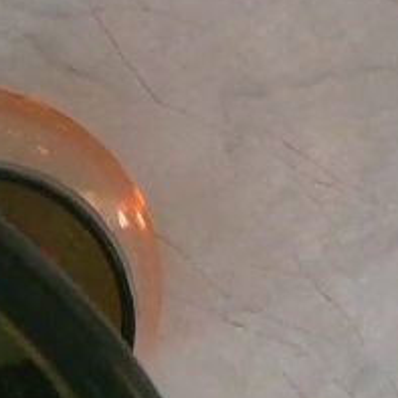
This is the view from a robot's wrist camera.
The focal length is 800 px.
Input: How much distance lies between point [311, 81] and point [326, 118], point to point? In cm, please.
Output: 1.1 centimetres
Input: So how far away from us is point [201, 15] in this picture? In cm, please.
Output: 21.5 centimetres
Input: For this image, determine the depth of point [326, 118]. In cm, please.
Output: 22.3 centimetres
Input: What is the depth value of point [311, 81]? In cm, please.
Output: 22.1 centimetres
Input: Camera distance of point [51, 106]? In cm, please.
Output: 21.3 centimetres
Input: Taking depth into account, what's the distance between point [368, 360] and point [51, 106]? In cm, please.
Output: 11.6 centimetres
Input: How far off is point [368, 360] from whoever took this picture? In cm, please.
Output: 23.4 centimetres
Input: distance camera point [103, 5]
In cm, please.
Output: 21.2 centimetres
